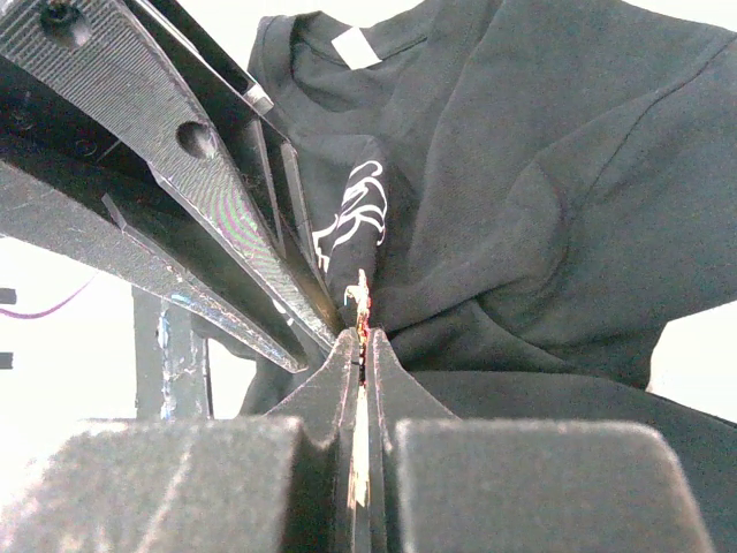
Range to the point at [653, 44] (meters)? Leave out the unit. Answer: 0.221
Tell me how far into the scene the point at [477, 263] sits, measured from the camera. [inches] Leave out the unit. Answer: 8.8
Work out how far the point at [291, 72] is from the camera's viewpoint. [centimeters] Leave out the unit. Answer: 35.6
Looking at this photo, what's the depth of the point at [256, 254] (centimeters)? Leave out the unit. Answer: 12.6
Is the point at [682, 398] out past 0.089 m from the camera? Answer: Yes.
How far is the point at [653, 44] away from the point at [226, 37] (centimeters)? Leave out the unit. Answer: 40.1
